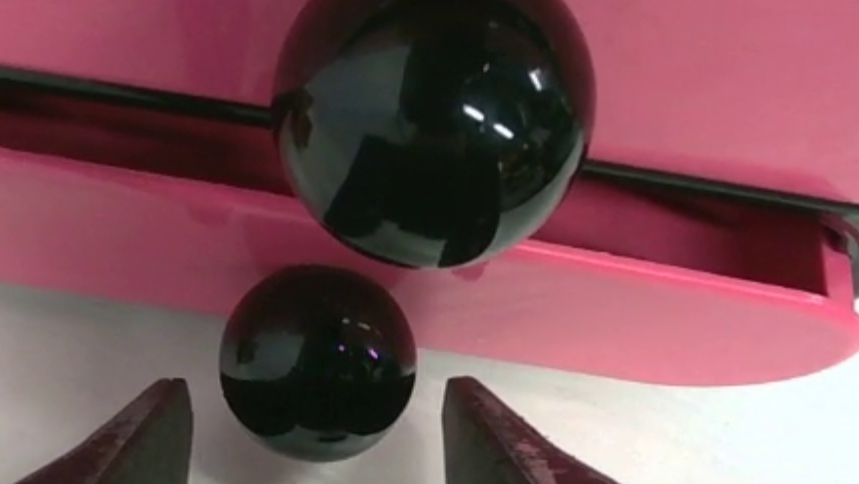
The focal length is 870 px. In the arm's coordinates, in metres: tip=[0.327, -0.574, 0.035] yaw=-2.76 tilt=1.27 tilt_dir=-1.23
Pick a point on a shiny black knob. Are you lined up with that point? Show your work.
Shiny black knob: pixel (316, 347)
Going straight down, the gripper lands at: (315, 396)
Gap right in the picture ≈ -0.005 m
Gap up in the picture ≈ -0.001 m
Picture right, in the arm's axes = (cos(yaw), sin(yaw)) = (cos(-2.76), sin(-2.76)) = (-0.928, -0.372)
Picture up, in the arm's axes = (-sin(yaw), cos(yaw)) = (0.372, -0.928)
Move = gap right × picture right + gap up × picture up = -0.005 × (-0.928, -0.372) + (-0.001) × (0.372, -0.928) = (0.004, 0.003) m
New position = tip + move = (0.327, -0.574) + (0.004, 0.003) = (0.331, -0.571) m
Length of the move = √(0.004² + 0.003²) = 0.005 m
Lined up (within 0.02 m)? 0.005 < 0.02, so yes
